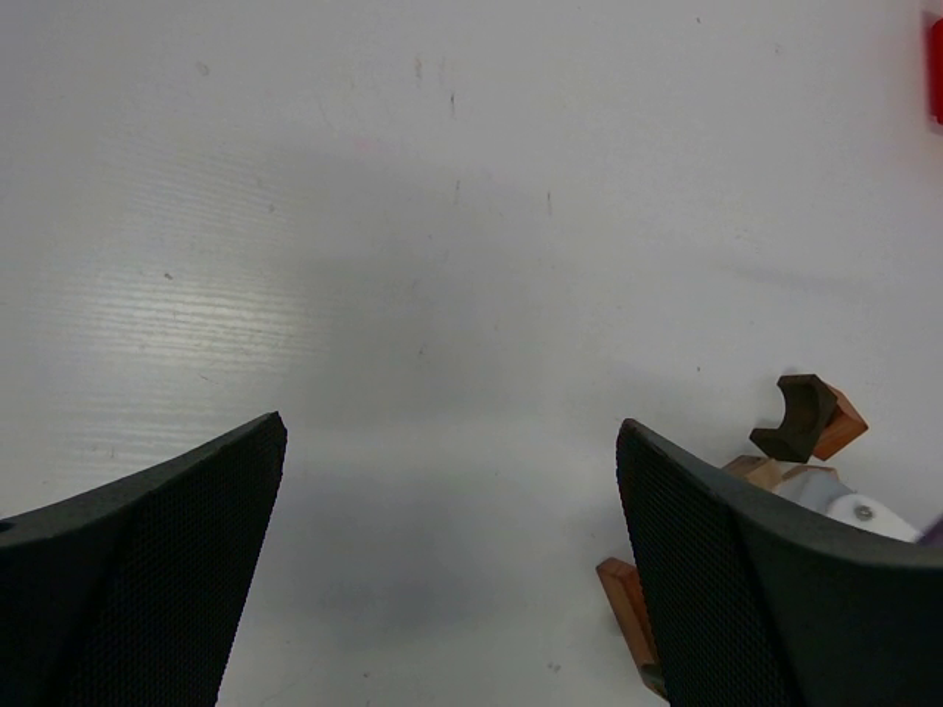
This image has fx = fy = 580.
Q: Tell me the distance from the camera to the brown wood block near (x=846, y=426).
A: 0.429 m
Q: What direction, left or right, puts the gripper in line with the brown wood block near (x=846, y=426)?
A: Right
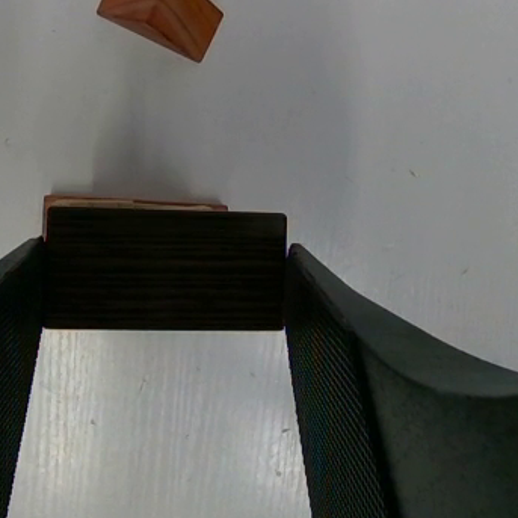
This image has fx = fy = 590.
Q: Tell me the distance from the camera to the small reddish-brown block near (x=151, y=0).
A: 0.276 m
Q: What direction, left or right, puts the gripper in line with the small reddish-brown block near (x=151, y=0)?
A: Left
